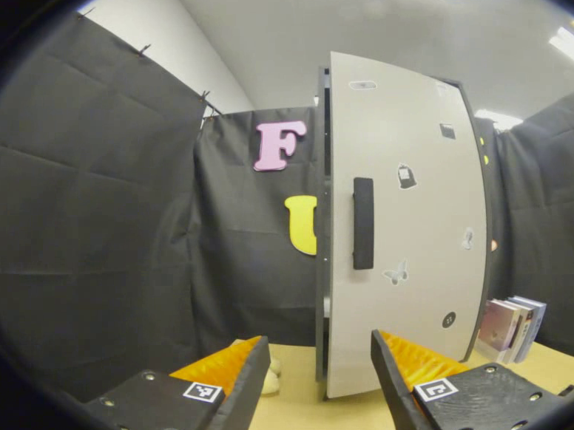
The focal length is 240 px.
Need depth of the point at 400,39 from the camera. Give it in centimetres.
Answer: 146.1cm
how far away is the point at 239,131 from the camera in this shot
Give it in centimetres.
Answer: 136.4cm
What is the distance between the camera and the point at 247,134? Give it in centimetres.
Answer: 135.5cm
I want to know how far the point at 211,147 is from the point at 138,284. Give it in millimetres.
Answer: 948mm
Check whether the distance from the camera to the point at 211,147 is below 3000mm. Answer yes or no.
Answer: yes
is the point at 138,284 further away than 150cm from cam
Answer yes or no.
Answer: no
